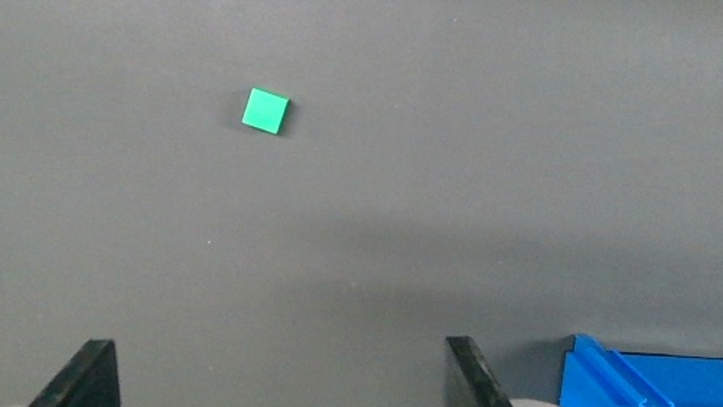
How far away along the pointing direction is the green cube @ x=266, y=107 from the gripper fingertips? In cm, please. Just the number. 38.9
Gripper-to-green cube @ x=266, y=107 alignment offset, please. In cm, please. 4.0 to the left and 8.3 up
